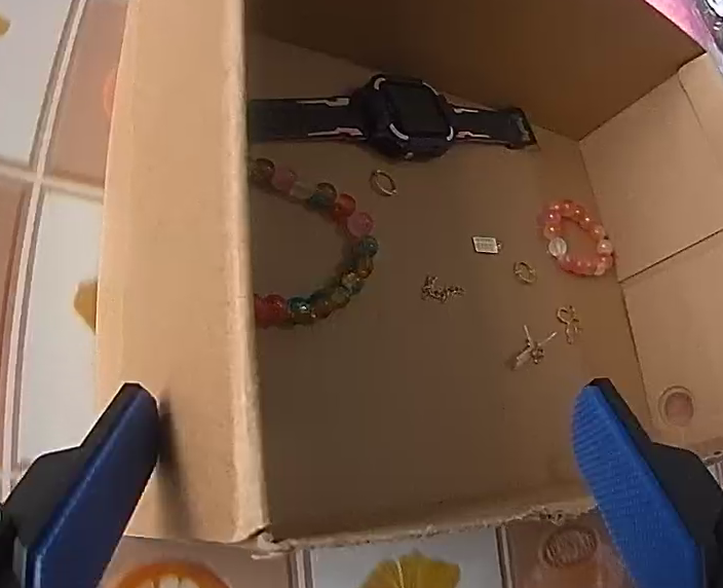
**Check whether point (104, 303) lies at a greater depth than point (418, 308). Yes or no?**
No

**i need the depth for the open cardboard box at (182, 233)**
Roughly 0.127 m

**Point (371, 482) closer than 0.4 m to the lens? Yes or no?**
Yes

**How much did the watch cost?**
I can't tell the watch's price from a photo.

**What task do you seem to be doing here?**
Possibly sorting or picking up jewellery.

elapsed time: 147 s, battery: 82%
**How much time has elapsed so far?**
147 seconds have elapsed.

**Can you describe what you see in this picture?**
An open cardboard box holding a dark watch, two beaded bracelets and several small pieces of jewellery sits on a surface with a fruit-patterned tile design, with two blue gripper fingers in front.

